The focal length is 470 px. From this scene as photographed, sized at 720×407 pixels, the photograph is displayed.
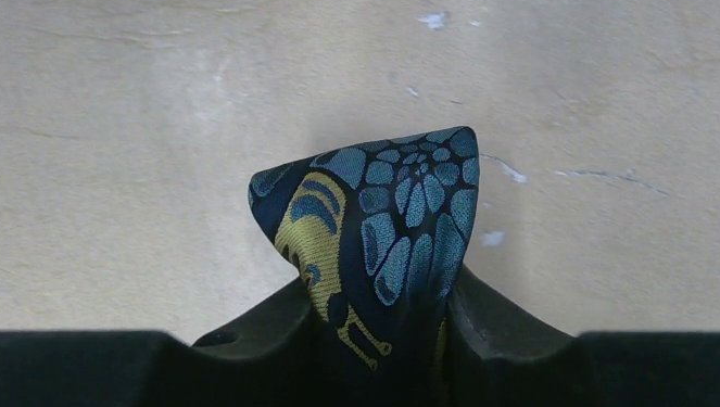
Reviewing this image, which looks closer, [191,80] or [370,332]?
[370,332]

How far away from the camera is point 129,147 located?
6.20 inches

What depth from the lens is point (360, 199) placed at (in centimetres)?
10.1

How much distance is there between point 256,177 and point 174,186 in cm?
5.3

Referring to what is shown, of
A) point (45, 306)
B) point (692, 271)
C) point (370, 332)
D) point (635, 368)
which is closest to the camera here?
point (635, 368)

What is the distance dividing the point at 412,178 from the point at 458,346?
38mm

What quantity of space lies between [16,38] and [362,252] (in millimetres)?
140

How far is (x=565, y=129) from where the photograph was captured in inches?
5.68

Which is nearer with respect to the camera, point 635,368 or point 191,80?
point 635,368

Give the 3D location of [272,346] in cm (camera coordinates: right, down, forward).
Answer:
(-1.2, 2.0, 6.8)

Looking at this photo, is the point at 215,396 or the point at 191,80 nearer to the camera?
the point at 215,396

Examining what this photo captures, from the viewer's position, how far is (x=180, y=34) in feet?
0.498

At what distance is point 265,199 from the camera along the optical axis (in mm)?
111

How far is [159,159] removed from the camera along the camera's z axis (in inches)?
6.18

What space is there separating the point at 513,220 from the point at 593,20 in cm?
6.7

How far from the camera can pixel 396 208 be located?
100 mm

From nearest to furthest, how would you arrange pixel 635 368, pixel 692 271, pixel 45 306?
pixel 635 368 → pixel 692 271 → pixel 45 306

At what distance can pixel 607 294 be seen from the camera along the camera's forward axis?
0.148m

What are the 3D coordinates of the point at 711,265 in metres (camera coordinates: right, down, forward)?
(0.114, 0.020, 0.144)

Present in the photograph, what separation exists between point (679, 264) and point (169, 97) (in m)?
0.173

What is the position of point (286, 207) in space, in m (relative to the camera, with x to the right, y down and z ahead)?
(-0.016, 0.001, 0.107)

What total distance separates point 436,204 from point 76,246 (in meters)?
0.127

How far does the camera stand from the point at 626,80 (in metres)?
0.141
